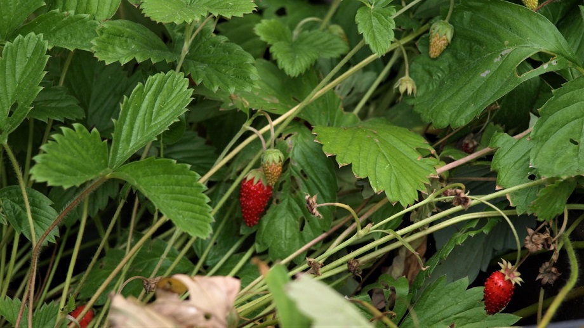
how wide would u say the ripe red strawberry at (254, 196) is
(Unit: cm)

1.0

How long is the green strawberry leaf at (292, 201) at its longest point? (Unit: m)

0.044

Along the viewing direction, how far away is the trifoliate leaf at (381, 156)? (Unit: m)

0.281

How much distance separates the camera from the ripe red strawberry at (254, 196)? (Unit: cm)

28.4

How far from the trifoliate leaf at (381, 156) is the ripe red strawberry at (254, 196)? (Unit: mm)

44

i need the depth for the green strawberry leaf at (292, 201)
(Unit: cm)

30.0

